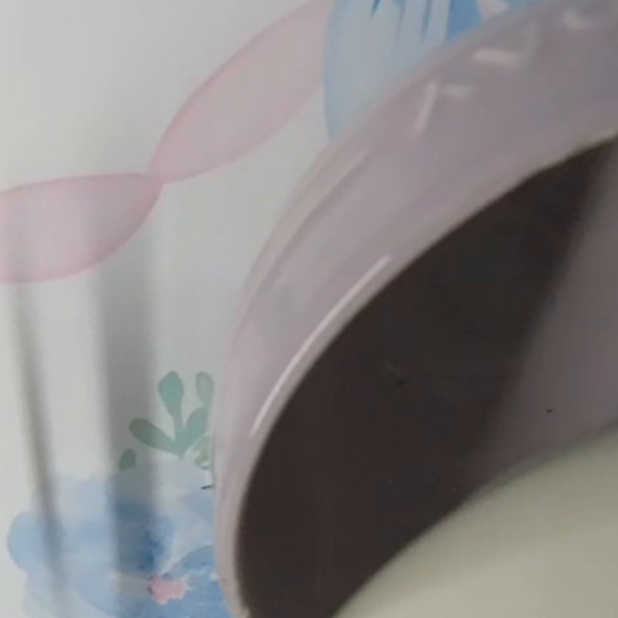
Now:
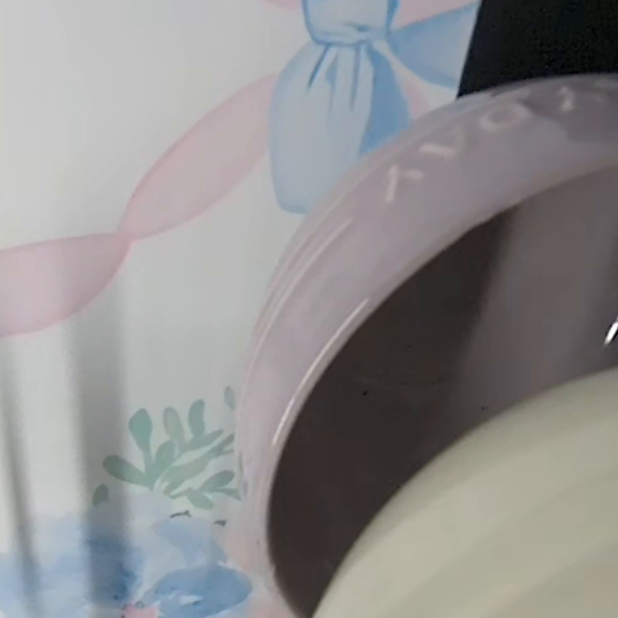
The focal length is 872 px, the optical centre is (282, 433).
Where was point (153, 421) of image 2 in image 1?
[185, 386]
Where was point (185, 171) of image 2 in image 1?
[226, 106]
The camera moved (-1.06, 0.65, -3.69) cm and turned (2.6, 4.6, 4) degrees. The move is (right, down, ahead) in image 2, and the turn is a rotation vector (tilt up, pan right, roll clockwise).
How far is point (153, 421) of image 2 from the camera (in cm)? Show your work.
Same point in image 1: (185, 386)
Lens distortion: small
Without the rotation = (185, 386) rotated by (-2.6, -4.6, -4) degrees = (112, 435)
Shift in x = 112 - 153 = -41 px
Pixels from centre = 112 - 282 = -170 px
Depth = (focal length * move right - pixels from centre * move ahead) / shift = (872 * (-1.06) - (-170) * (-3.69)) / (-41) = (-924.32 - 627.3) / (-41) = -1551.62 / (-41) = 37.8 cm
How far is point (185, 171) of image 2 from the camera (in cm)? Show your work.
Same point in image 1: (226, 106)
Lens distortion: small, but non-square pixels can throw off triangulation
Depth ~ 30.0 cm
